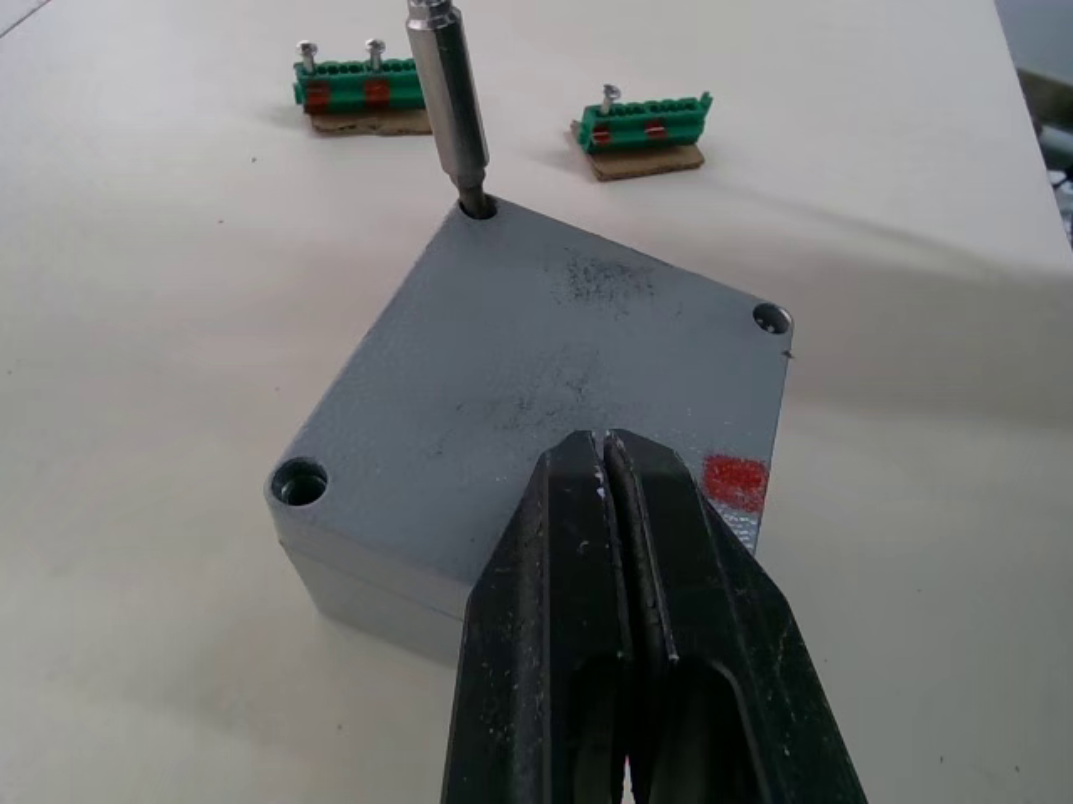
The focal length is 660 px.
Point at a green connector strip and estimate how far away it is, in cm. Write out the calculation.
Pixel: (654, 124)
Endpoints: (576, 132), (705, 117)
Size in the image = sqrt((705 - 576)**2 + (132 - 117)**2) = 130 px
True size ~ 4.3 cm
Depth = focal length * true size / size in the image = 660 * 4.3 / 130 = 21.8 cm
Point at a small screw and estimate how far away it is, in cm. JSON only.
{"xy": [374, 46], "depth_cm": 19.8}
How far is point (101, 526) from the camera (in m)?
0.131
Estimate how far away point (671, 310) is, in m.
0.119
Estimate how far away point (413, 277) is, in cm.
11.4
